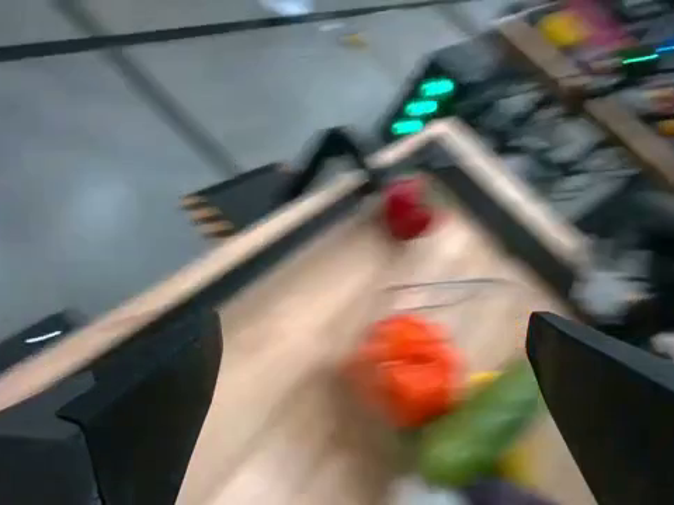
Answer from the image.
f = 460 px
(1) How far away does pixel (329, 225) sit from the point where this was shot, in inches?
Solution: Close to 18.4 inches.
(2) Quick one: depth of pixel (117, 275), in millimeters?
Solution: 1237 millimeters.
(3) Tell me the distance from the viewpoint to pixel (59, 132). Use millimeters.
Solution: I'd say 1419 millimeters.
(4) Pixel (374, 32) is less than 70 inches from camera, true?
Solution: nope
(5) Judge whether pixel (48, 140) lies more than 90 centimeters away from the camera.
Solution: yep
